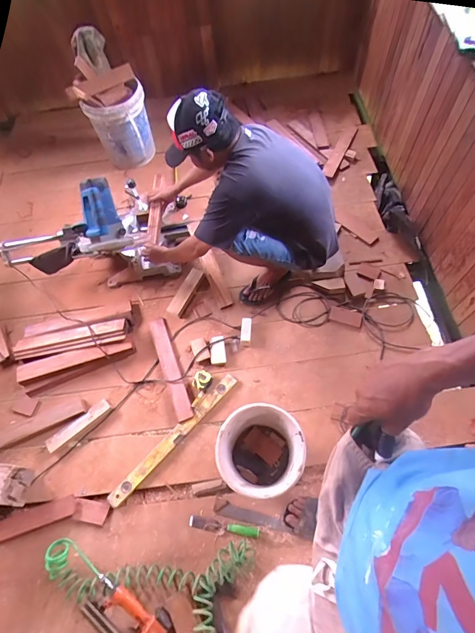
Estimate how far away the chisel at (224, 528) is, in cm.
124.8
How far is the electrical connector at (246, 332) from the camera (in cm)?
151.7
